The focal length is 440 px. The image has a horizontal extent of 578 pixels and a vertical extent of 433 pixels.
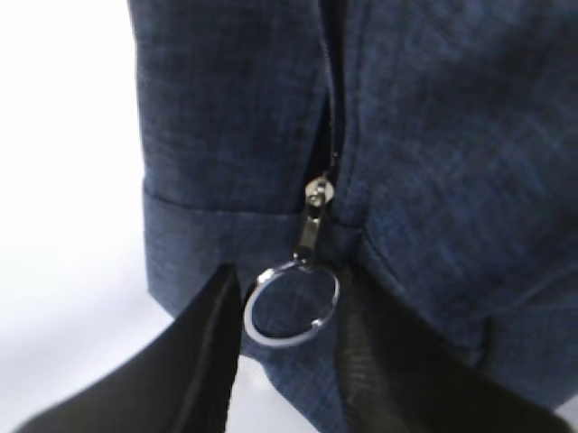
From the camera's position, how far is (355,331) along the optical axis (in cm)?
9.4

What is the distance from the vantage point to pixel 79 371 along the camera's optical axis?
0.577ft

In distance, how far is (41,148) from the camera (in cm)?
27.4

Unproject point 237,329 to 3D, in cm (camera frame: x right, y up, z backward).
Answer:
(-1.3, -3.1, -10.6)

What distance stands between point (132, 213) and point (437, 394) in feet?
0.64

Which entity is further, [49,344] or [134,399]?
[49,344]

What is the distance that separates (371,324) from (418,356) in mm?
13

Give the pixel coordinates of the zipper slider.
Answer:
(316,195)

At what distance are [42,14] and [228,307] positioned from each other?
0.43 meters

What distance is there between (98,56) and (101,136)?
105 mm

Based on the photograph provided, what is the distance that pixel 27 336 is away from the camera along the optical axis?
0.19 metres

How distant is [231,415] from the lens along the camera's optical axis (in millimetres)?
161

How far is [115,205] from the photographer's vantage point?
0.23 m

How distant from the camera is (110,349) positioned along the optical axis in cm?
18.0

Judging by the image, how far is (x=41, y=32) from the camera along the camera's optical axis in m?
0.38

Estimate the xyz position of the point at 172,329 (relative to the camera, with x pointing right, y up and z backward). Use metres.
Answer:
(-0.023, -0.025, -0.084)

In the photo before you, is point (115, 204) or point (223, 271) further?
point (115, 204)

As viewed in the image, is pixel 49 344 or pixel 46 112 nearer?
pixel 49 344
